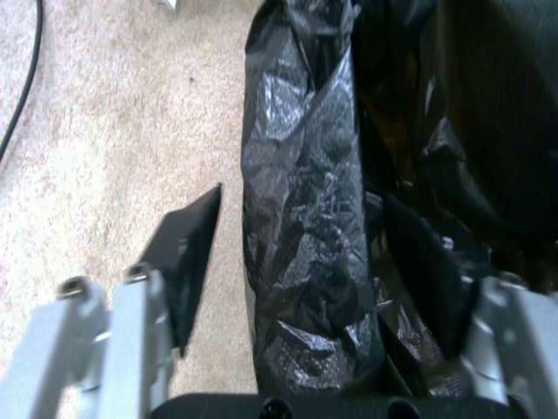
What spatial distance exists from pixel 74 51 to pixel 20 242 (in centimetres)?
21.8

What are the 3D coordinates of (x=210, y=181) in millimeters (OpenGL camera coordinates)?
(-89, 25, -369)

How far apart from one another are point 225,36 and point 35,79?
0.280 m

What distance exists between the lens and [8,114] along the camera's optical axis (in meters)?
0.401

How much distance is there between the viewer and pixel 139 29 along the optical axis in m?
0.386

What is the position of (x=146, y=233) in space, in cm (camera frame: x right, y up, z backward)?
(-17.6, -2.6, -37.7)

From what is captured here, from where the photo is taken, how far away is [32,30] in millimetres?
400

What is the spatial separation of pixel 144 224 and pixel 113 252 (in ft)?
0.176

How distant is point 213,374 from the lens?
1.179ft

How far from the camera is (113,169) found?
1.265ft

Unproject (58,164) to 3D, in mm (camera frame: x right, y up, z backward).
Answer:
(-309, 45, -393)

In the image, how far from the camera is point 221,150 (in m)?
0.368

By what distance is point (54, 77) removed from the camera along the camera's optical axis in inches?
15.63

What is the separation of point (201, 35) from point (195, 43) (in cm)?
1.1

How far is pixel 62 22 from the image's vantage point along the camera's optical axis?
1.302 ft

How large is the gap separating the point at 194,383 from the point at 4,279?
300mm

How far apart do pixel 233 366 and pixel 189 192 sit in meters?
0.178

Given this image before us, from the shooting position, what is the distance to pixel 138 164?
382 mm
